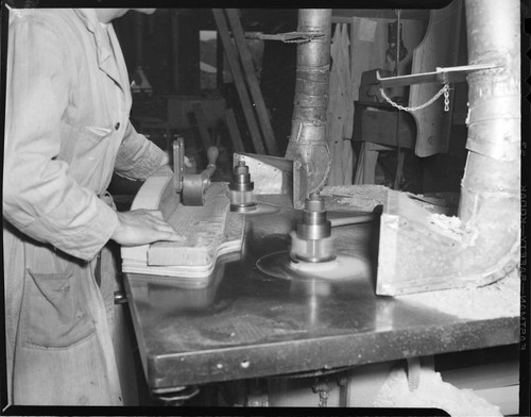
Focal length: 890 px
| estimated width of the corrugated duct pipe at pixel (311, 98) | 0.13 m |
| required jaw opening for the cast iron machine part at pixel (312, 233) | 0.12 m |
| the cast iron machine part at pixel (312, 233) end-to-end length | 0.22 m |
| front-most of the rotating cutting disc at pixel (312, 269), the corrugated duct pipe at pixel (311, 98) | the rotating cutting disc |
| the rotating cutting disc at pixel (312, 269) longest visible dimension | 0.36 m |
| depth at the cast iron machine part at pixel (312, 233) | 2.79 m |
